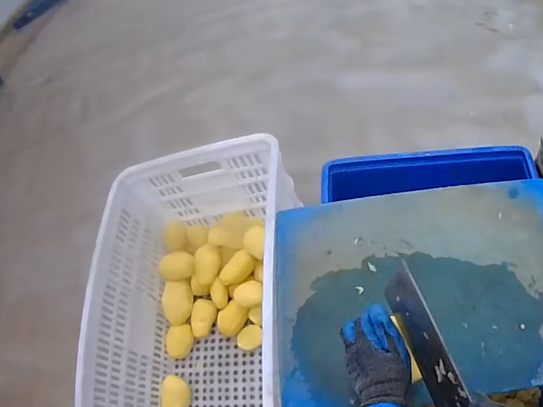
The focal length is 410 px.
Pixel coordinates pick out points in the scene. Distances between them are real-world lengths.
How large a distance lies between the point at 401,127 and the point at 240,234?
0.559m

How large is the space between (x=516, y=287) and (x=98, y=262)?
76.6cm

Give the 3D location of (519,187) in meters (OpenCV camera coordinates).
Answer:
(0.406, -0.042, 0.587)

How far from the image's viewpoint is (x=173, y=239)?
3.304 ft

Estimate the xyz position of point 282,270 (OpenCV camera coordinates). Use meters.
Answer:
(0.017, 0.105, 0.636)

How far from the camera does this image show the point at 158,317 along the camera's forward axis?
0.948m

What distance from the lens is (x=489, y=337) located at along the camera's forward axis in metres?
0.472

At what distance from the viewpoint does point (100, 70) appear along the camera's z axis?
199.1cm

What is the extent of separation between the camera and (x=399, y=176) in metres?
0.716

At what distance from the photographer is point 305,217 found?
67.5 cm

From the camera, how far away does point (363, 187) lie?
725 millimetres

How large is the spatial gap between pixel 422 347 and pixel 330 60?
123.3 centimetres

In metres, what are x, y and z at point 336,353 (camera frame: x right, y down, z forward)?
(0.088, 0.210, 0.535)

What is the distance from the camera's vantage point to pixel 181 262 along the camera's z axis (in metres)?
0.938

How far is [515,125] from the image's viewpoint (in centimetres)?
102.6
